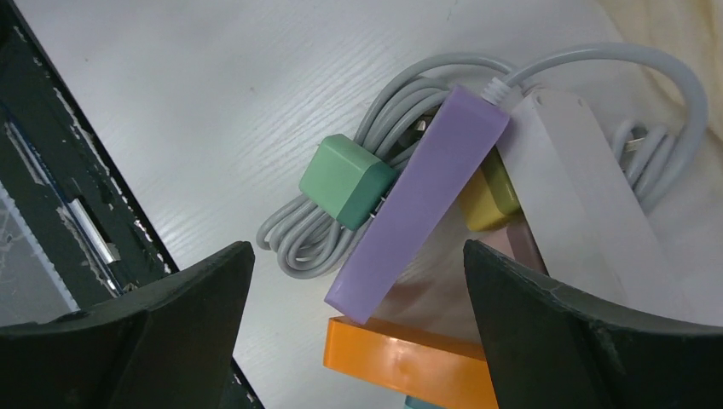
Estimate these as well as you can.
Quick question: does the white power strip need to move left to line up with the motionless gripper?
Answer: yes
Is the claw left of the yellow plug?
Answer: yes
